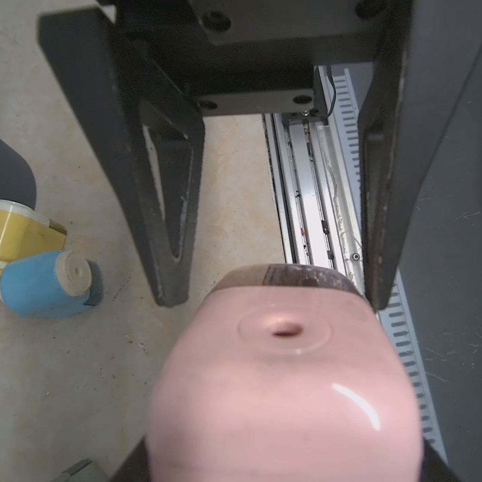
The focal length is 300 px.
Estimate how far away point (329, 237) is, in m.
0.366
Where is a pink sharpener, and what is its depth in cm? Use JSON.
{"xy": [283, 388], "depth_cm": 5.3}
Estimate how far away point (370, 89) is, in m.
0.099
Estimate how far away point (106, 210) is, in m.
0.358
